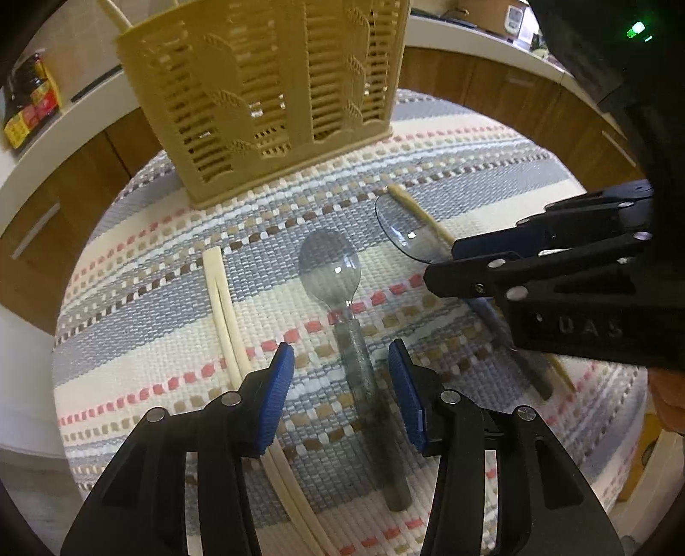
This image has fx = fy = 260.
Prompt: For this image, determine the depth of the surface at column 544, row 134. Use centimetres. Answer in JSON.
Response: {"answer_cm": 56.6}

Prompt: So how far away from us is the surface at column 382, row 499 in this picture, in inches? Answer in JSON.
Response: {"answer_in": 3.9}

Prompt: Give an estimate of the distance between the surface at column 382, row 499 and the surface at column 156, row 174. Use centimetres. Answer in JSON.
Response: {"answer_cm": 30.5}

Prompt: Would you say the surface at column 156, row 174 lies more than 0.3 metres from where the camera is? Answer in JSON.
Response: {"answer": false}

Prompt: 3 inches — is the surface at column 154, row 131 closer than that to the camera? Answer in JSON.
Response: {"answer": false}

